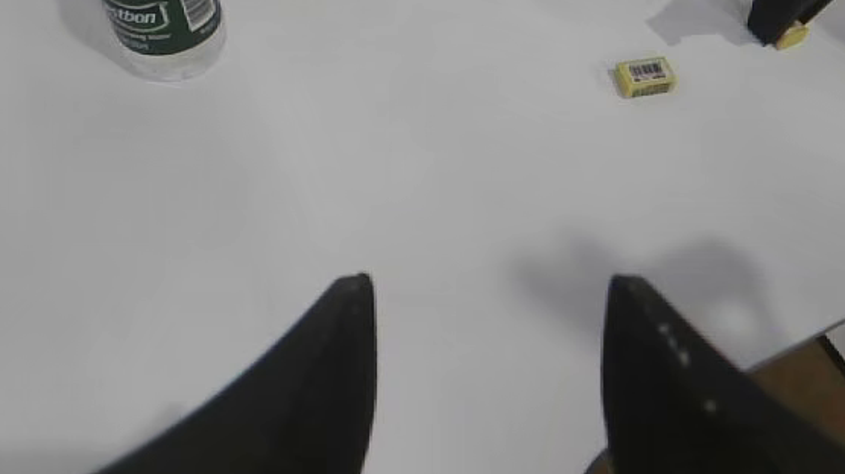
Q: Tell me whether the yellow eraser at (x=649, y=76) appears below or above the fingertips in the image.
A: In the image, the yellow eraser at (x=649, y=76) is above the fingertips.
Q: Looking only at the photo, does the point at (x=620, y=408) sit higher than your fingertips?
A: No.
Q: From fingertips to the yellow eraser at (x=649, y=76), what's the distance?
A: 0.348 m, roughly.
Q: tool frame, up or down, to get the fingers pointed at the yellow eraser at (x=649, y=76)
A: It's down.
